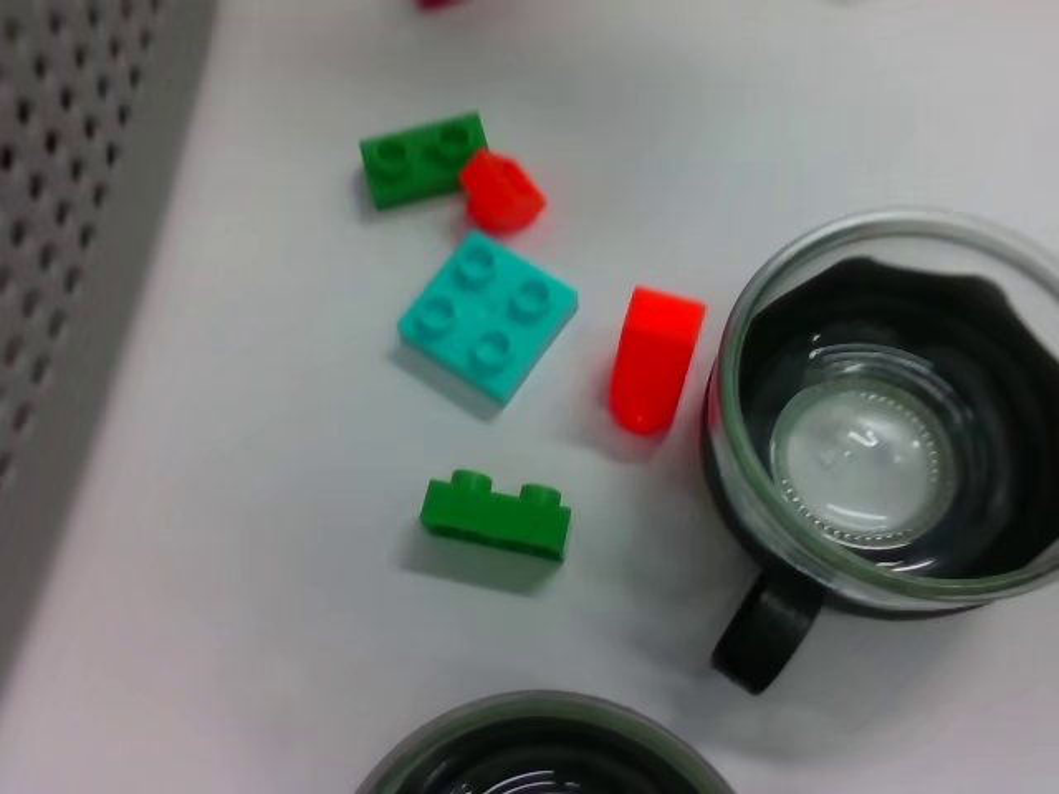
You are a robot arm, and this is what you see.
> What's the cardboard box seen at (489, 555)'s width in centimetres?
I can't find the cardboard box in this picture.
> Give a pixel on a red block, and its distance along the optical axis in centimetres.
(654, 354), 21.4 centimeters
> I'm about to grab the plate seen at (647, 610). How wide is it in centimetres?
I can't see the plate here.
